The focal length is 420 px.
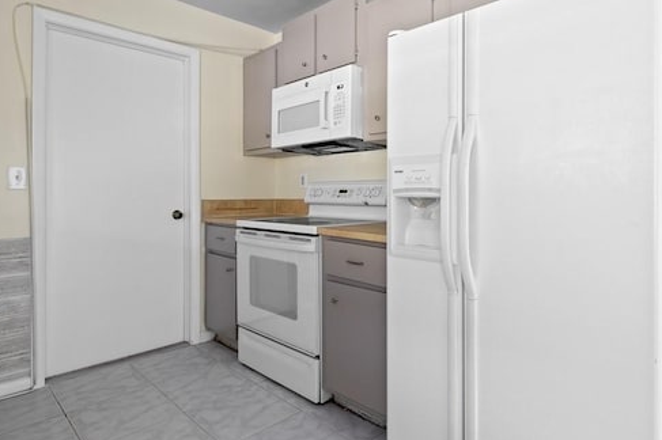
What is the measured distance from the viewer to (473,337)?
4.47 feet

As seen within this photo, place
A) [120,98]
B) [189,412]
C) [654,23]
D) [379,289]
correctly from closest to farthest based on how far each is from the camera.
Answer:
[654,23]
[379,289]
[189,412]
[120,98]

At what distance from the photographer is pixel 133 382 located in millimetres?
2587

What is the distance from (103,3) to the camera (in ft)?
8.76

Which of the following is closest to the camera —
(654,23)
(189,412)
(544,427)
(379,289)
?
(654,23)

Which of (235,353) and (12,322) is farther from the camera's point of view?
(235,353)

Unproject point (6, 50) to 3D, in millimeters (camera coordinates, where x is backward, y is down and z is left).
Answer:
(-2362, -916, 1740)

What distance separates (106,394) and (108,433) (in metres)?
0.44

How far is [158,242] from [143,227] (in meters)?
0.15

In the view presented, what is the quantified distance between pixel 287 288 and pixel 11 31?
6.72ft

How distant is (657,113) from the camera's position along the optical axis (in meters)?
0.98

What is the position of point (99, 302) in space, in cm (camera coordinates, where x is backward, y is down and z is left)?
(-283, 52, 146)

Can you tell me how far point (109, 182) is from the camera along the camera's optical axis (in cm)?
282

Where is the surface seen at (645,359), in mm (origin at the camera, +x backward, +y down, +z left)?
(-1024, 351, -794)

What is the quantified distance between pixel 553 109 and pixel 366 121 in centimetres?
130

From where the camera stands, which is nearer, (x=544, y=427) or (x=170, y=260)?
(x=544, y=427)

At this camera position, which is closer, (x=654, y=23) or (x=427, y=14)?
(x=654, y=23)

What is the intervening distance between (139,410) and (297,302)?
0.95m

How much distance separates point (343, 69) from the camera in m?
2.36

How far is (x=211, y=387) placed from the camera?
2.48 meters

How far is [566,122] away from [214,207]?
261 centimetres

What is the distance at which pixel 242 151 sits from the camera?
3.39m

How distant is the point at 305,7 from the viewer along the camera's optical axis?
2.97 metres
